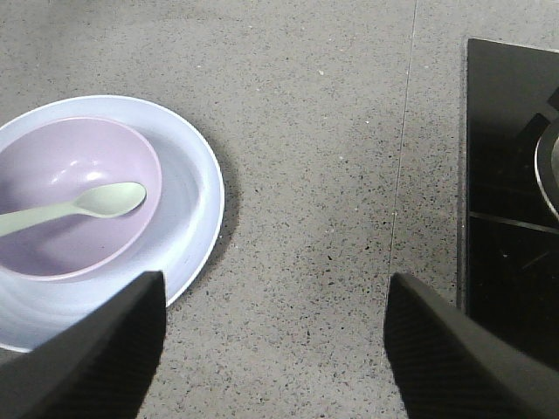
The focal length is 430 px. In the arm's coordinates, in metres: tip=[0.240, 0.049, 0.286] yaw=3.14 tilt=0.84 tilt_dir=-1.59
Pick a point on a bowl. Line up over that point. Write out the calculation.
Bowl: at (68, 156)
Spot straight below the gripper: (270, 371)
Error right in the image ≈ -0.170 m
Error up in the image ≈ 0.165 m
Image right, in the arm's axes = (cos(yaw), sin(yaw)) = (cos(3.14), sin(3.14)) = (-1.000, 0.002)
Image up, in the arm's axes = (-sin(yaw), cos(yaw)) = (-0.002, -1.000)
Move = error right · image right + error up · image up = -0.170 · (-1.000, 0.002) + 0.165 · (-0.002, -1.000) = (0.170, -0.165) m
Target = tip + move = (0.240, 0.049) + (0.170, -0.165) = (0.410, -0.116) m
Distance to move = √(0.170² + (-0.165)²) = 0.237 m
Lined up already (within 0.02 m)? 0.237 ≥ 0.02, so no
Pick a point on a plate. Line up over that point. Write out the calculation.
Plate: at (175, 244)
Spot straight below the gripper: (270, 371)
Error right in the image ≈ -0.075 m
Error up in the image ≈ 0.092 m
Image right, in the arm's axes = (cos(yaw), sin(yaw)) = (cos(3.14), sin(3.14)) = (-1.000, 0.002)
Image up, in the arm's axes = (-sin(yaw), cos(yaw)) = (-0.002, -1.000)
Move = error right · image right + error up · image up = -0.075 · (-1.000, 0.002) + 0.092 · (-0.002, -1.000) = (0.075, -0.092) m
Target = tip + move = (0.240, 0.049) + (0.075, -0.092) = (0.315, -0.043) m
Distance to move = √(0.075² + (-0.092)²) = 0.119 m
Lined up already (within 0.02 m)? 0.119 ≥ 0.02, so no
